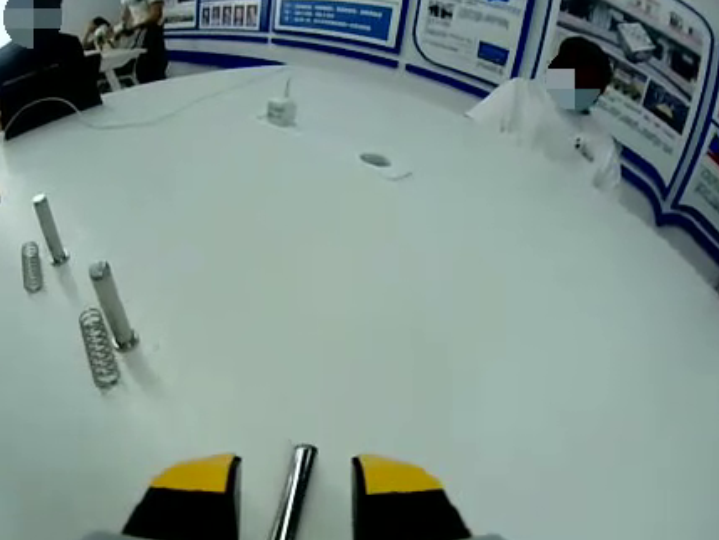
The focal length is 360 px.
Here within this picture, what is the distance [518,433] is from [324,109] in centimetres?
60.1

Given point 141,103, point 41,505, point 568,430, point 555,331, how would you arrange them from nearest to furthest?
point 41,505
point 568,430
point 555,331
point 141,103

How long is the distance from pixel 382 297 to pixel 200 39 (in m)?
4.016

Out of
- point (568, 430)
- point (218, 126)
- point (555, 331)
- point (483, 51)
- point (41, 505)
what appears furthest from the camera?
point (483, 51)

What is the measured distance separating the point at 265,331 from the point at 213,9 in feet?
12.569

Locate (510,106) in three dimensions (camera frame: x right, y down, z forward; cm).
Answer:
(54.1, -56.1, 105.4)

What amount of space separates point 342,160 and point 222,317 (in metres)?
0.287

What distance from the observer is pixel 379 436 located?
0.547ft

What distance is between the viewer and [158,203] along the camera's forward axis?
0.283 meters

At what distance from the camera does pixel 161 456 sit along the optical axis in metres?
0.128

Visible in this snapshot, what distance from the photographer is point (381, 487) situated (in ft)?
0.278

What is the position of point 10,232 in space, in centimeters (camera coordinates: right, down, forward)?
(-32.4, -4.4, 21.0)

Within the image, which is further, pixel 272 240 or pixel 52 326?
pixel 272 240

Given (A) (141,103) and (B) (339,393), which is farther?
(A) (141,103)

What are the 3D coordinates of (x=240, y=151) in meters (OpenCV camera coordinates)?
(-0.140, -0.147, 0.397)

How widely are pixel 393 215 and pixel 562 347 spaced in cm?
19.8

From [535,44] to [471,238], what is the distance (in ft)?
6.133

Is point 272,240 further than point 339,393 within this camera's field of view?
Yes

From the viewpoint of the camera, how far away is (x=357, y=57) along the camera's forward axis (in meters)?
2.163

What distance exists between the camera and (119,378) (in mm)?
152

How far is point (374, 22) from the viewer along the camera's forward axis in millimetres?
1937

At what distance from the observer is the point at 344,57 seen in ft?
7.286

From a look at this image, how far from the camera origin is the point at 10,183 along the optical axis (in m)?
0.272
